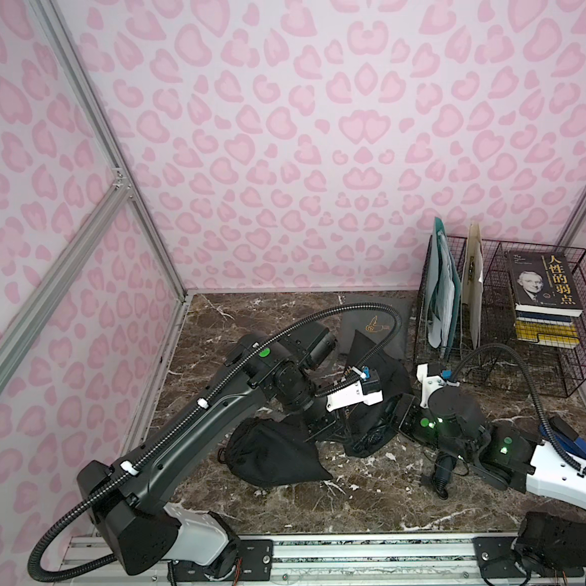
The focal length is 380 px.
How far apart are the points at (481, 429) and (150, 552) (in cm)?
45.6
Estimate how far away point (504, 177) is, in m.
0.986
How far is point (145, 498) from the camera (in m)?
0.397
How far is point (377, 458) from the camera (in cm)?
88.4
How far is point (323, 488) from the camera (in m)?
0.846
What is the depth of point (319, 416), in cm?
58.6
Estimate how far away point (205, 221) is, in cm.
107.4
